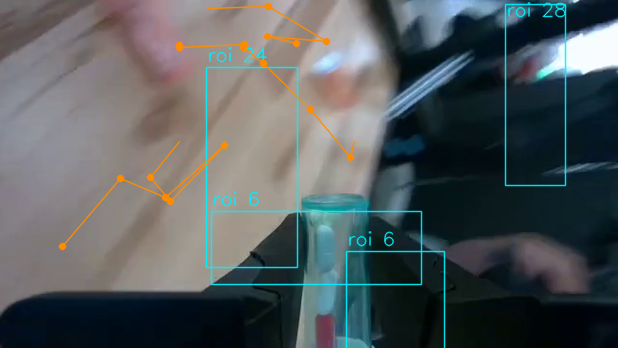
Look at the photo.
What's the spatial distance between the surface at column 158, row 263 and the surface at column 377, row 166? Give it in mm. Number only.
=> 331
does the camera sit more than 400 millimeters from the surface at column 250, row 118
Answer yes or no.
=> No.
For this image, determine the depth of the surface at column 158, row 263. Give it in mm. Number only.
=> 182
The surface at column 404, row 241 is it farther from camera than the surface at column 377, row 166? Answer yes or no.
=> No.
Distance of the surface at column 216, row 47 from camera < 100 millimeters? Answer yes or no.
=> No.
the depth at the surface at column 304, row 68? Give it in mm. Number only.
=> 323
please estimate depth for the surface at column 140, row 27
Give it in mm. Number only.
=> 182
